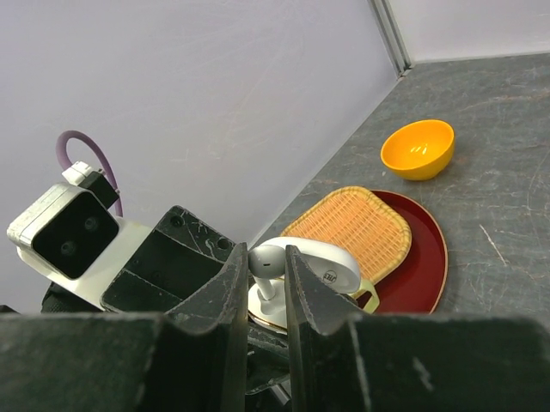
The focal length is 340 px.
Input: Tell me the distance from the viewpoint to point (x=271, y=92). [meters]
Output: about 0.697m
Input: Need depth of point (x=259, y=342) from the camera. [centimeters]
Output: about 15.6cm
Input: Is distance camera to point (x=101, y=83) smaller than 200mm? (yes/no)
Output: no
